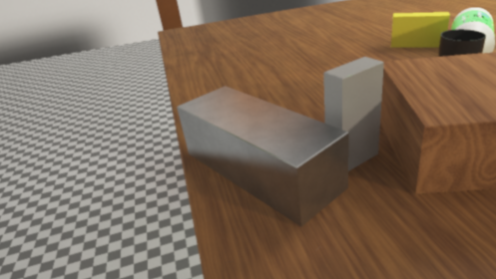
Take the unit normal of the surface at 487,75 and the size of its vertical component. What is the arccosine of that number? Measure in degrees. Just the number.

0

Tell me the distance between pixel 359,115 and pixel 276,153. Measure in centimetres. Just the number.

9.2

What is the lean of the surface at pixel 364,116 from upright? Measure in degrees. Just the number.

0

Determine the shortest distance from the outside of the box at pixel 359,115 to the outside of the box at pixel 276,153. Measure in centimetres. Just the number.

1.2

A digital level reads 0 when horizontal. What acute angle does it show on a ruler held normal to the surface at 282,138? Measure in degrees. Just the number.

90

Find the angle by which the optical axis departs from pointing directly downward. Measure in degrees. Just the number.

59

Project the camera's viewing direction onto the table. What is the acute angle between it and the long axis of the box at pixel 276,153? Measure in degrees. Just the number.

36

